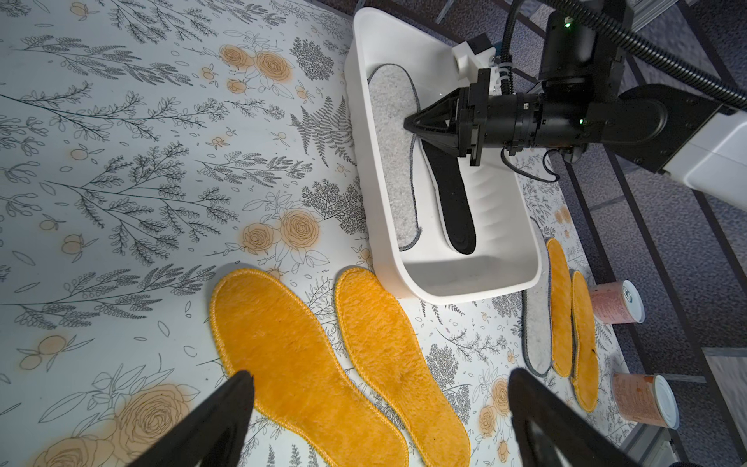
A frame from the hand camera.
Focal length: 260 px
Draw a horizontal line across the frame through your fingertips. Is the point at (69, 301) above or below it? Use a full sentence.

The point at (69, 301) appears above the fingertips in the frame.

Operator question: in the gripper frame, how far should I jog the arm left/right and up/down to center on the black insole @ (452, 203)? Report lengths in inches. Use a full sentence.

The in-plane displacement from the gripper axis to the black insole @ (452, 203) amounts to 4.3 in right and 2.0 in down.

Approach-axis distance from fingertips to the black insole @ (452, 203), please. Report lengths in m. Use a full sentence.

The approach depth from the fingertips to the black insole @ (452, 203) is about 0.298 m.

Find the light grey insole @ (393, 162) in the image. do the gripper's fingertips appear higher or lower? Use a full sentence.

In the image, the gripper's fingertips appear lower than the light grey insole @ (393, 162).

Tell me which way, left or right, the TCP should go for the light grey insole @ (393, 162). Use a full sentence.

In the photo, the light grey insole @ (393, 162) is found to the right of the gripper.

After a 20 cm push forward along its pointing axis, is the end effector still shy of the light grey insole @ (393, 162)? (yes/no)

Yes.

